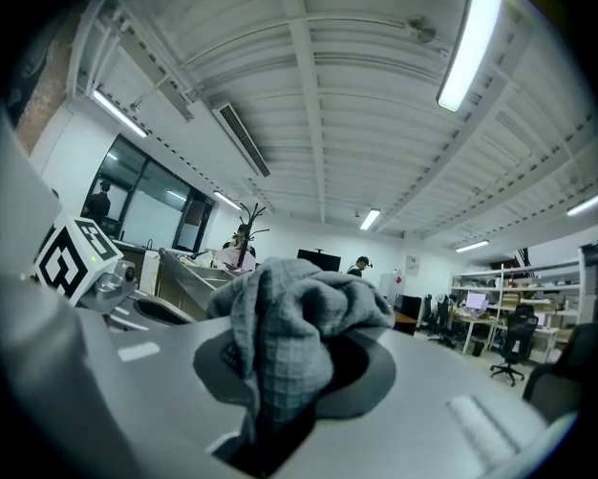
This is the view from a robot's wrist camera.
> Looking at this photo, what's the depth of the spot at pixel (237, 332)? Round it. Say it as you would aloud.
seven centimetres
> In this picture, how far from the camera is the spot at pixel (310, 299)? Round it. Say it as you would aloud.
eight centimetres
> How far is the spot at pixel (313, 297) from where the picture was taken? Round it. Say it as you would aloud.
seven centimetres
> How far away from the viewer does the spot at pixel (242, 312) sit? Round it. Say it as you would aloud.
seven centimetres
